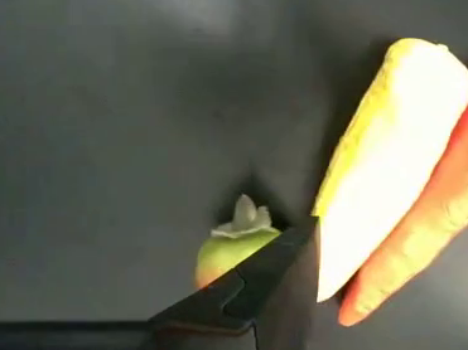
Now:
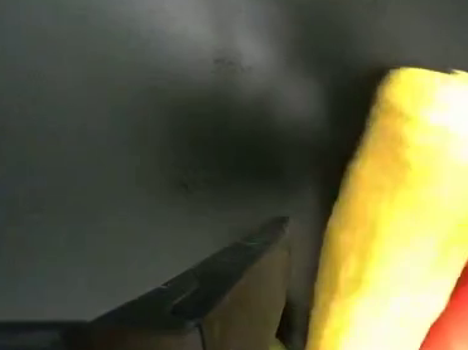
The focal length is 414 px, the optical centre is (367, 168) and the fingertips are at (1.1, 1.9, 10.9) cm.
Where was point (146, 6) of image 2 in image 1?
out of view
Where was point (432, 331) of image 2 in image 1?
[399, 225]
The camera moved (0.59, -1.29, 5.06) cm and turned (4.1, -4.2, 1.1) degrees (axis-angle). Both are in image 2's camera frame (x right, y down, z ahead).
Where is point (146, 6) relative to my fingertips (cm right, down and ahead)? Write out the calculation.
In image 1: out of view, so can't triangulate
Depth by eye ~ 11.5 cm
Right of the camera = (x - centre x) * depth / focal length = (146 - 367) * 11.5 / 414 = -6.1 cm
Down from the camera = (y - centre y) * depth / focal length = (6 - 168) * 11.5 / 414 = -4.5 cm
Offset = (right, down, depth) - fingertips = (-6.1, -4.5, 11.5) - (1.1, 1.9, 10.9) = (-7.2, -6.4, 0.6) cm
Would the fingertips close on that exact spot? no
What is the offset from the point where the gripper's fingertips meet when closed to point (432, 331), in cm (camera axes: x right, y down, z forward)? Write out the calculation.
In image 1: (399, 225)
Lens distortion: small
With the camera's turn undone = (399, 225) rotated by (-4.1, 4.2, -1.1) degrees = (432, 255)
Parallax in y = 255 - 331 = -76 px
Pixels from centre = 255 - 168 = 87 px
Depth = (focal length * move down - pixels from centre * move ahead) / parallax = (414 * (-1.29) - 87 * 5.06) / (-76) = (-534.06 - 440.22) / (-76) = -974.28 / (-76) = 12.8 cm
Right of the camera = (x - centre x) * depth / focal length = (432 - 367) * 12.8 / 414 = 2.0 cm
Down from the camera = (y - centre y) * depth / focal length = (331 - 168) * 12.8 / 414 = 5.0 cm
Offset = (right, down, depth) - fingertips = (2.0, 5.0, 12.8) - (1.1, 1.9, 10.9) = (0.9, 3.1, 1.9) cm
Would the fingertips close on that exact spot? no
